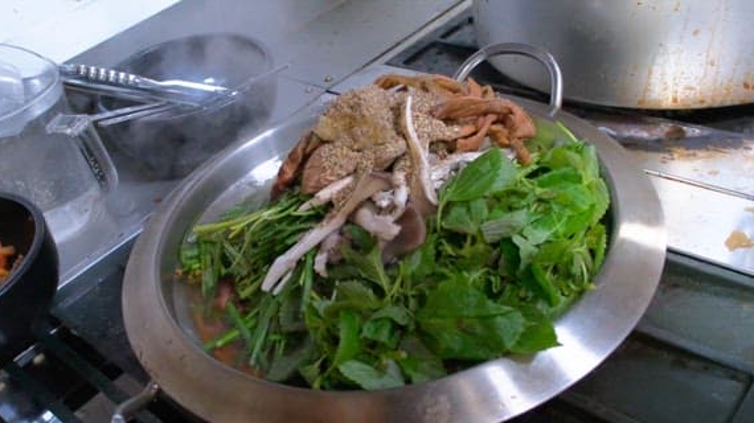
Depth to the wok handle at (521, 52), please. Approx. 73.7 cm
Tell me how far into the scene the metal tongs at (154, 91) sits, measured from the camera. Approx. 80.8 cm
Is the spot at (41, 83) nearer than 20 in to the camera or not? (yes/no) No
